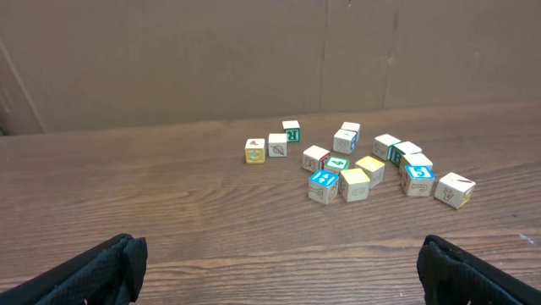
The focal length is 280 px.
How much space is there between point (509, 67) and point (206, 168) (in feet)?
2.299

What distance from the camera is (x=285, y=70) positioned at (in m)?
0.589

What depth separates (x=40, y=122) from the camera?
0.650m

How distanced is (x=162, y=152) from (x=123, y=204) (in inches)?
5.63

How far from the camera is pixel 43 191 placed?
412 mm

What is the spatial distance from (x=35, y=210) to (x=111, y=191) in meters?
0.096

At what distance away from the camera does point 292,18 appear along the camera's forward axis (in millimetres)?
538

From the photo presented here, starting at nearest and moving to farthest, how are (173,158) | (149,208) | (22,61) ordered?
(149,208), (173,158), (22,61)

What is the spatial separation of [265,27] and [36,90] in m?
0.528

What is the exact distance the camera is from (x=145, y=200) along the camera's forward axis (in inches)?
15.12

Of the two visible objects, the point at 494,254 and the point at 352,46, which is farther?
the point at 352,46

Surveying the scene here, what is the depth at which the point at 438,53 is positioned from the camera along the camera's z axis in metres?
0.589

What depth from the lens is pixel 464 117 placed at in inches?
23.04

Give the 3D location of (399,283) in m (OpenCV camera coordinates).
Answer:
(0.123, 0.125, 0.262)

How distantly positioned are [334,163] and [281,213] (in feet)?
0.354

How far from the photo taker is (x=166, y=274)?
28.1cm

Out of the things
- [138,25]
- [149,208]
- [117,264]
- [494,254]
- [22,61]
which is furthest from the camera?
[22,61]

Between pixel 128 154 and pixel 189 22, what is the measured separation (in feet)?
0.923

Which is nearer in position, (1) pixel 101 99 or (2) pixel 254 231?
(2) pixel 254 231

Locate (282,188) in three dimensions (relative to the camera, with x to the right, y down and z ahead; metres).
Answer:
(0.016, 0.050, 0.397)

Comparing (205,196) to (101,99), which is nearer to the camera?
(205,196)

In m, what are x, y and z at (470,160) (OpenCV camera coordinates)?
(0.321, 0.012, 0.439)

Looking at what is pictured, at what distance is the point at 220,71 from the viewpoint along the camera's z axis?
1.924 ft
